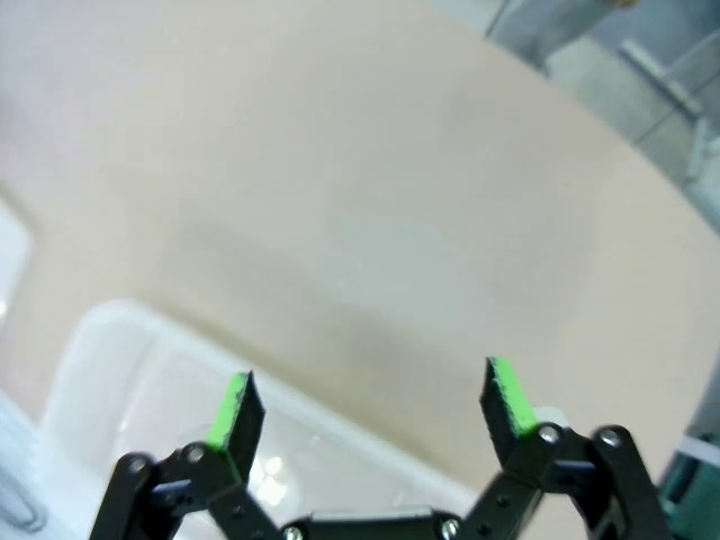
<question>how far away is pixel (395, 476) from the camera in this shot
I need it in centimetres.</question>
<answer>33.9 centimetres</answer>
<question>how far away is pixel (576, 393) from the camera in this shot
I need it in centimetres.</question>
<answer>35.2 centimetres</answer>
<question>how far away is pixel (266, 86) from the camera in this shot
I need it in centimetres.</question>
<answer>34.9 centimetres</answer>
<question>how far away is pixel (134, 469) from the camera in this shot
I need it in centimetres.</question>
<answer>8.6 centimetres</answer>
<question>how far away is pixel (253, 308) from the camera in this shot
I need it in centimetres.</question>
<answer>34.0 centimetres</answer>
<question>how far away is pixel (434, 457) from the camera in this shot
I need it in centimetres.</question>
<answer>34.2 centimetres</answer>
